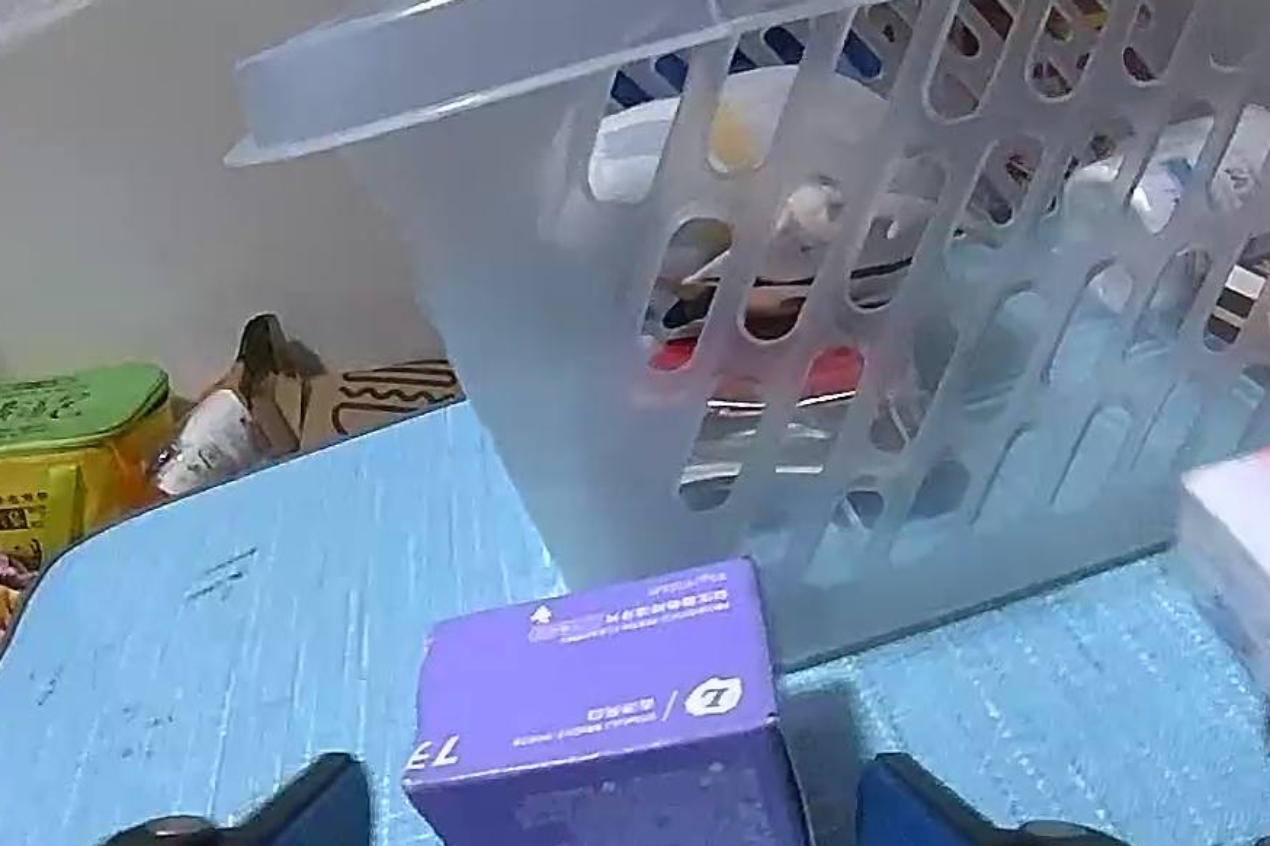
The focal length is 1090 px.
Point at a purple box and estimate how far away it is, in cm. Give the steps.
Location: (597, 765)
Endpoints: (412, 803), (778, 728)
Apparent size = √((778 − 412)² + (803 − 728)²) = 374 px
True size ≈ 5.0 cm
Distance from the camera = focal length × true size / apparent size = 1090 × 5.0 / 374 = 14.6 cm
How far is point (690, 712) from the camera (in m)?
0.138
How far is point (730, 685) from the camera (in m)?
0.140
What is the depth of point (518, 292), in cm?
15.4
